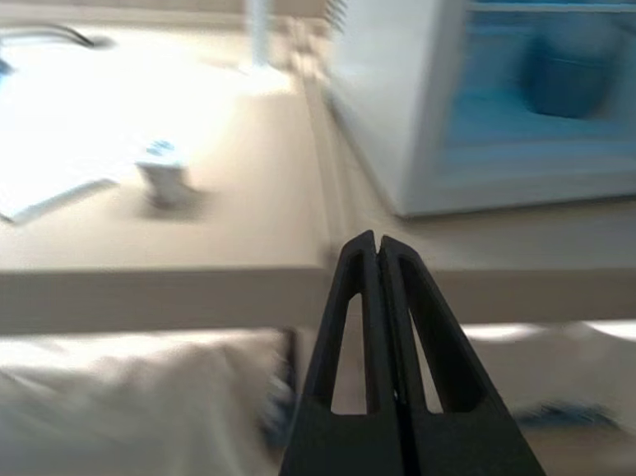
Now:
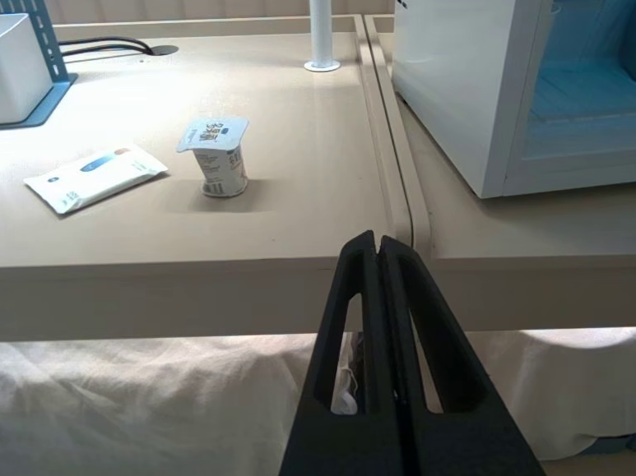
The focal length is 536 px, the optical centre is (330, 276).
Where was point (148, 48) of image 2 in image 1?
[82, 38]
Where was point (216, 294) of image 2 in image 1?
[162, 299]
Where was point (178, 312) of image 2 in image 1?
[125, 315]
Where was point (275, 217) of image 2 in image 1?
[216, 228]
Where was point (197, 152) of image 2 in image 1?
[143, 165]
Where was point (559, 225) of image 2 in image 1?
[463, 242]
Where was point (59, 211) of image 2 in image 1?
[10, 217]
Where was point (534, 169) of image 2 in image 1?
[444, 193]
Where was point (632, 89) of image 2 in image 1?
[531, 118]
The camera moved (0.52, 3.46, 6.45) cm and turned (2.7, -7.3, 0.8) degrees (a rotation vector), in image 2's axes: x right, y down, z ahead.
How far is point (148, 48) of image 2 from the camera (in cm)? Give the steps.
Same point in image 1: (82, 38)
Lens distortion: small
Without the rotation = (82, 38) rotated by (-2.7, 7.3, -0.8) degrees = (162, 81)
Parallax in y = 81 - 48 = 33 px
Pixels from centre = 81 - 276 = -195 px
Depth = (focal length · move down - pixels from centre · move ahead) / parallax = (536 · 3.46 - (-195) · 6.45) / 33 = (1854.56 - (-1257.75)) / 33 = 3112.31 / 33 = 94.3 cm
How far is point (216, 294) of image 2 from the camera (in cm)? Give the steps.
Same point in image 1: (162, 299)
Lens distortion: small
Without the rotation = (162, 299) rotated by (-2.7, 7.3, -0.8) degrees = (235, 325)
Parallax in y = 325 - 294 = 31 px
Pixels from centre = 325 - 276 = 49 px
Depth = (focal length · move down - pixels from centre · move ahead) / parallax = (536 · 3.46 - 49 · 6.45) / 31 = (1854.56 - 316.05) / 31 = 1538.51 / 31 = 49.6 cm
